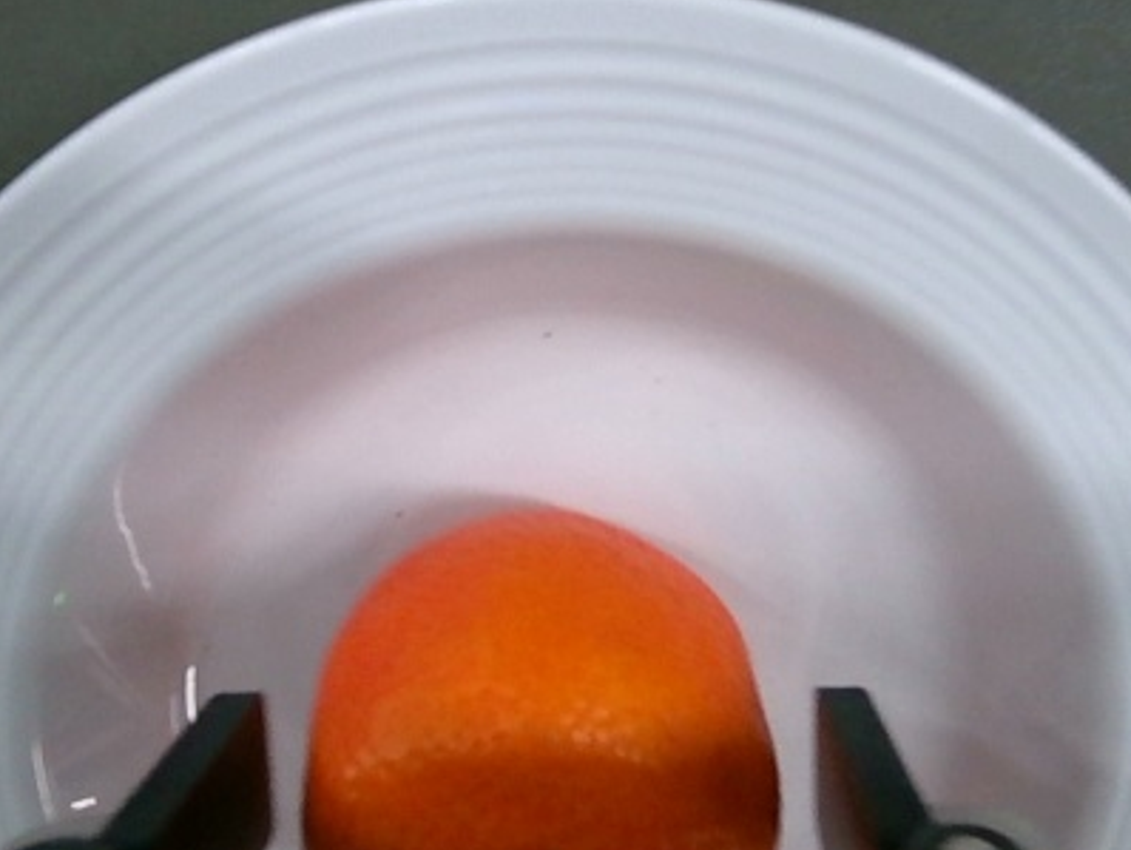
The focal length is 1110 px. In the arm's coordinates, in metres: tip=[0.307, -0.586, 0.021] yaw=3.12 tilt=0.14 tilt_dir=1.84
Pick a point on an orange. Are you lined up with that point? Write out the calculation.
Orange: pixel (541, 763)
Spot straight below the gripper: (544, 775)
Gap right in the image ≈ 0.002 m
Gap up in the image ≈ 0.023 m
Image right, in the arm's axes = (cos(yaw), sin(yaw)) = (cos(3.12), sin(3.12)) = (-1.000, 0.022)
Image up, in the arm's axes = (-sin(yaw), cos(yaw)) = (-0.022, -1.000)
Move = gap right · image right + gap up · image up = 0.002 · (-1.000, 0.022) + 0.023 · (-0.022, -1.000) = (-0.003, -0.023) m
Goal = tip + move = (0.307, -0.586) + (-0.003, -0.023) = (0.304, -0.609) m
Distance to move = √((-0.003)² + (-0.023)²) = 0.023 m
Lined up (within 0.02 m)? 0.023 ≥ 0.02, so no
